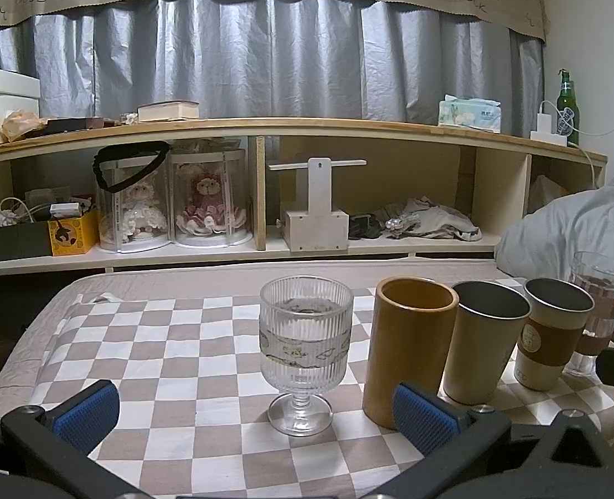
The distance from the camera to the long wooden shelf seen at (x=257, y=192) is 86.5 cm.
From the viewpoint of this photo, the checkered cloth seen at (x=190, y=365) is 42.2 cm away.
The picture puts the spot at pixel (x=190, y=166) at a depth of 90.8 cm.
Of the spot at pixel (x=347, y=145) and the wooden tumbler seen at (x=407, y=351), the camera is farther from the spot at pixel (x=347, y=145).
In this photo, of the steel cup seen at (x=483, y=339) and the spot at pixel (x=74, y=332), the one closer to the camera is the steel cup seen at (x=483, y=339).
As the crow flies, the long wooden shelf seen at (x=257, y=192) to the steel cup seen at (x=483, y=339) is 62.0 cm.
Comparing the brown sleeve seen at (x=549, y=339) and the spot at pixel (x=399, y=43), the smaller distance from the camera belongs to the brown sleeve seen at (x=549, y=339).
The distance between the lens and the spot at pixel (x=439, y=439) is 10.6 cm.
